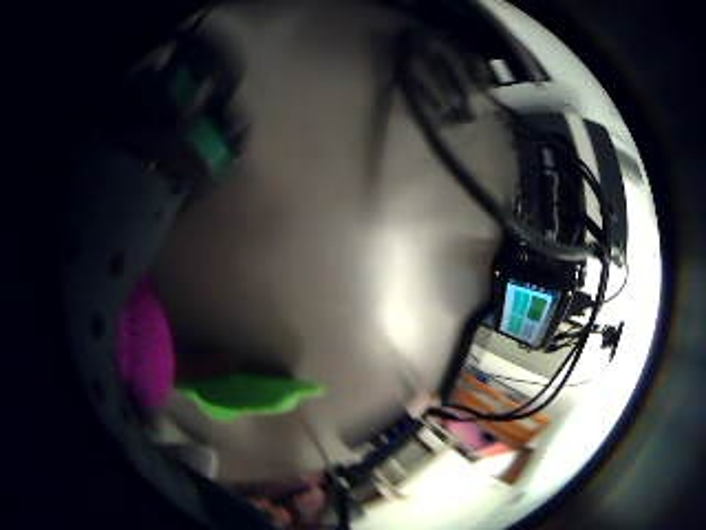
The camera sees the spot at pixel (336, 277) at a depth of 7.0cm.
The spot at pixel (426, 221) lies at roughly 9.6cm from the camera.
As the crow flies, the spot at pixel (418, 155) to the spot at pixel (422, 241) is 5.4cm.
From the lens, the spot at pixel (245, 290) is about 5.5cm away.
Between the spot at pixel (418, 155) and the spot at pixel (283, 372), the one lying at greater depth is the spot at pixel (418, 155).
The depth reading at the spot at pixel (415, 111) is 8.8cm.
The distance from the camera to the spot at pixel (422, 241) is 9.4cm.
